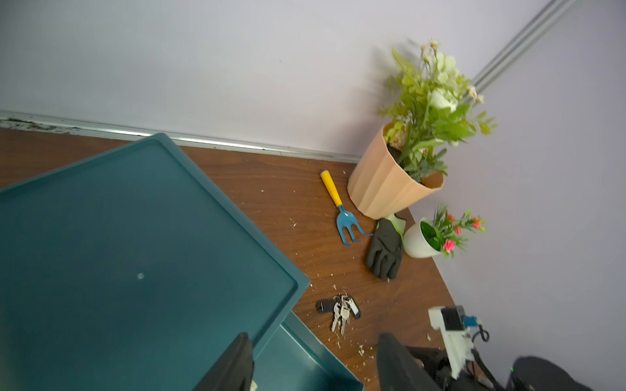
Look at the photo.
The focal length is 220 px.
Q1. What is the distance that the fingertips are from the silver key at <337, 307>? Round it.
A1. 39 centimetres.

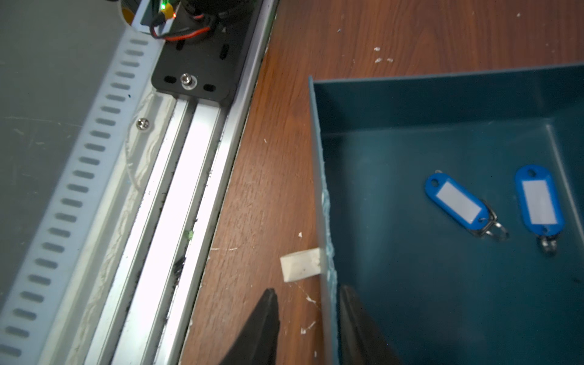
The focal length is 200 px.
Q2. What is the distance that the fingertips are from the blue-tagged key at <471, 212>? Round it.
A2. 14 centimetres.

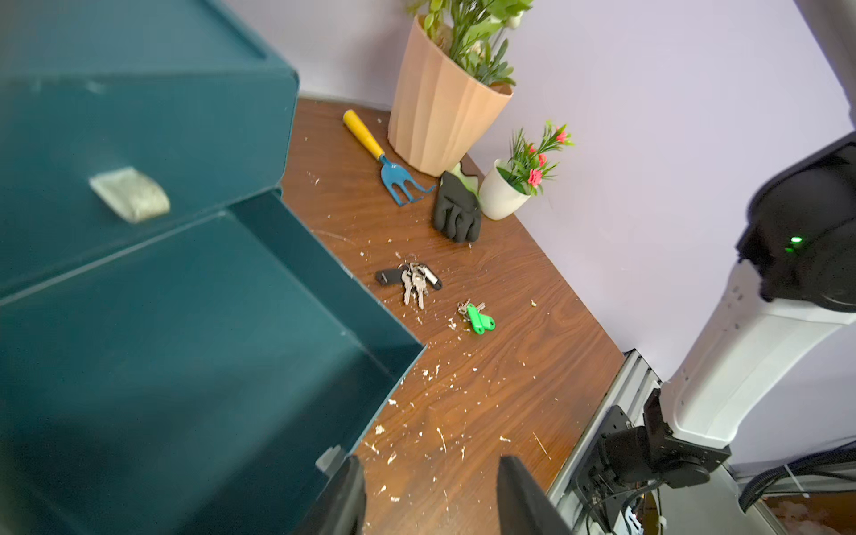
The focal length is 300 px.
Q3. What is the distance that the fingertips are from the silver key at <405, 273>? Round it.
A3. 35 centimetres.

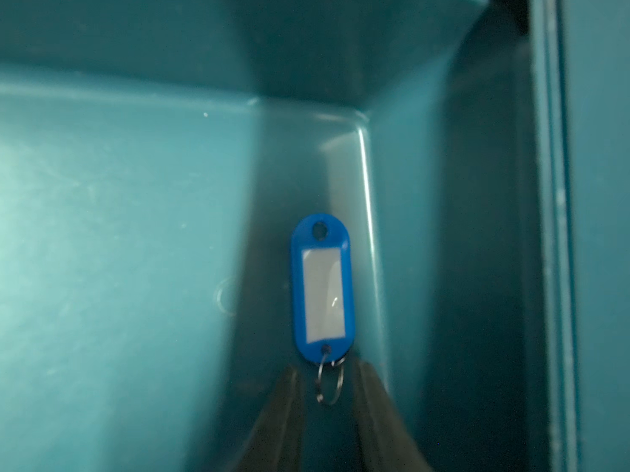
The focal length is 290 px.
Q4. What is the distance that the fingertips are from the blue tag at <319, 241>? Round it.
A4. 4 centimetres.

